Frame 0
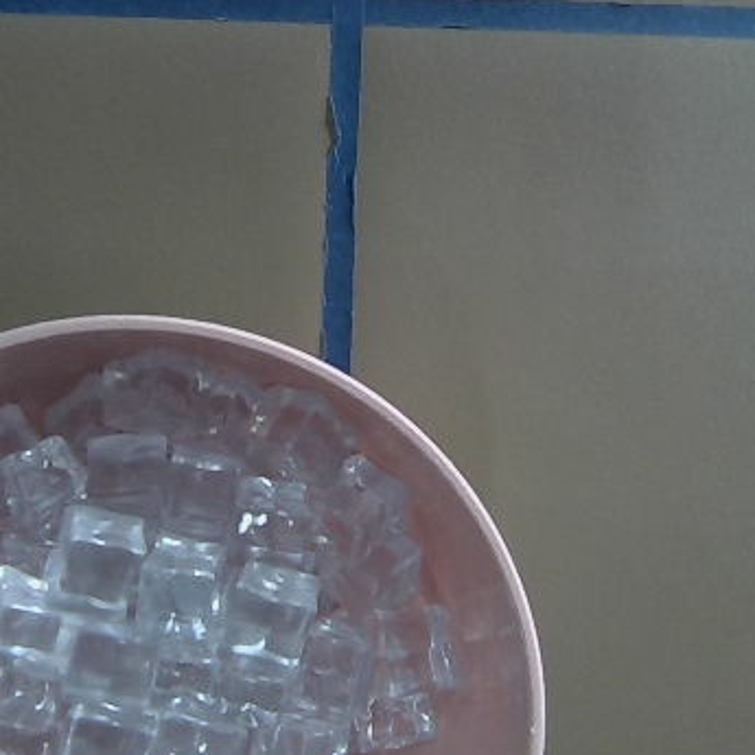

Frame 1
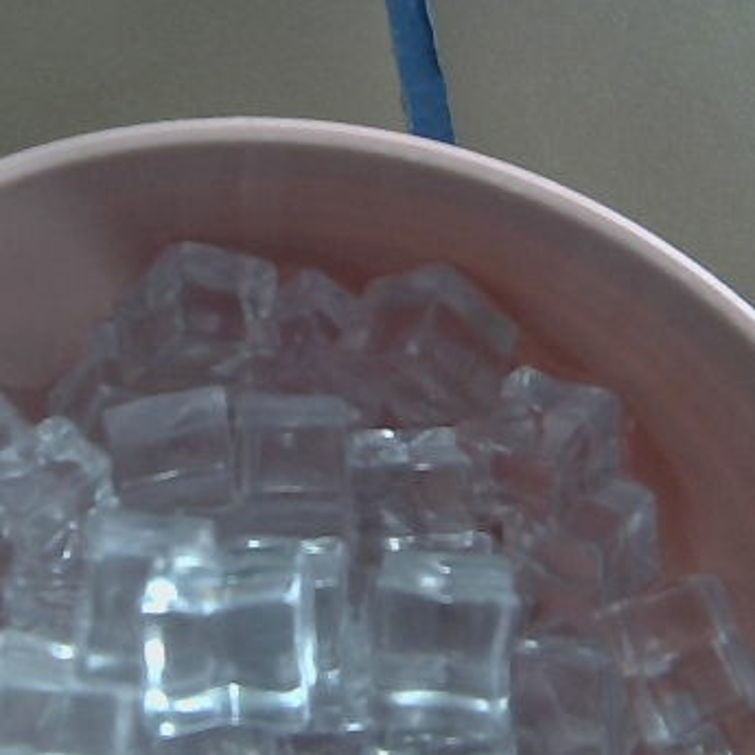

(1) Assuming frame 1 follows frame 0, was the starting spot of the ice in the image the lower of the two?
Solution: yes
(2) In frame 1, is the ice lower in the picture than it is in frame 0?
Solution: no
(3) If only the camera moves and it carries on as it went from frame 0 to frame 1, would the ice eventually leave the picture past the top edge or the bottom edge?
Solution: the top edge
